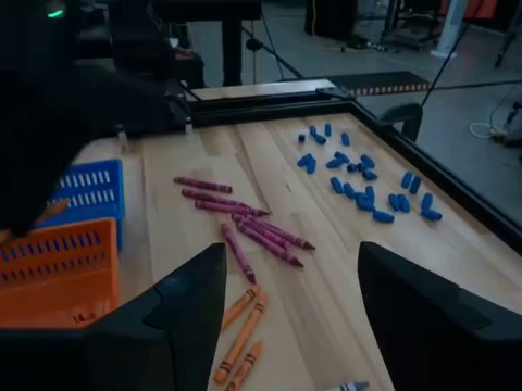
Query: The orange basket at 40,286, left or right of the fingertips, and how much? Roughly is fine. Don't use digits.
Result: Left by twenty-two centimetres
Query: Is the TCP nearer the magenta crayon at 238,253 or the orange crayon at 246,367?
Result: The orange crayon
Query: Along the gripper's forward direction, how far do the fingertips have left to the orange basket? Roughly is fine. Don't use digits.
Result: Eighteen centimetres
